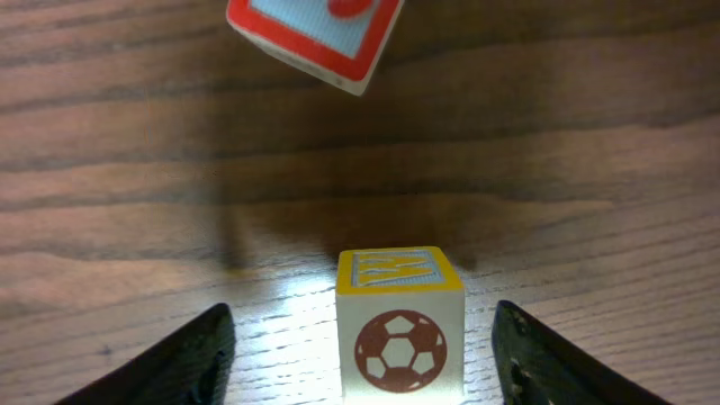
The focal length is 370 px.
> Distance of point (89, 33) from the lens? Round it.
In camera coordinates, point (89, 33) has a depth of 10 centimetres.
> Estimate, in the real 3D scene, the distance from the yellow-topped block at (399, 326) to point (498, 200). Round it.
The 3D distance between the yellow-topped block at (399, 326) and point (498, 200) comes to 5 centimetres.
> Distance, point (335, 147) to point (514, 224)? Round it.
The estimated distance from point (514, 224) to point (335, 147) is 6 centimetres.
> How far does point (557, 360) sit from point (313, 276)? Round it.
Point (313, 276) and point (557, 360) sit about 7 centimetres from each other.
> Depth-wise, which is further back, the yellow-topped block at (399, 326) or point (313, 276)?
In terms of distance to the camera, between the yellow-topped block at (399, 326) and point (313, 276) the larger belongs to point (313, 276).
